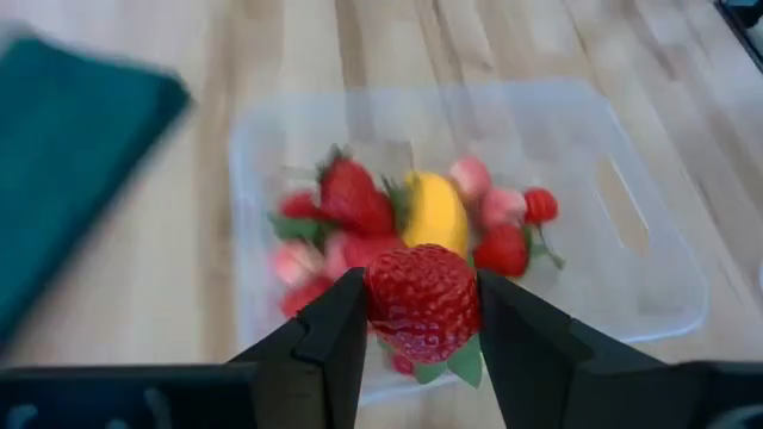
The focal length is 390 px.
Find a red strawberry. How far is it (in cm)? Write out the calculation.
Position in the image: (420, 281)
Edges: (413, 248), (432, 363)
Size in pixels = sqrt((432 - 413)**2 + (363 - 248)**2) = 117 px
Physical size ~ 2.9 cm
Depth = focal length * physical size / size in pixels = 390 * 2.9 / 117 = 9.7 cm
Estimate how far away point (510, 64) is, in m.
0.335
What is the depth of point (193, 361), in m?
0.204
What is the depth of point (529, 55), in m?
0.343
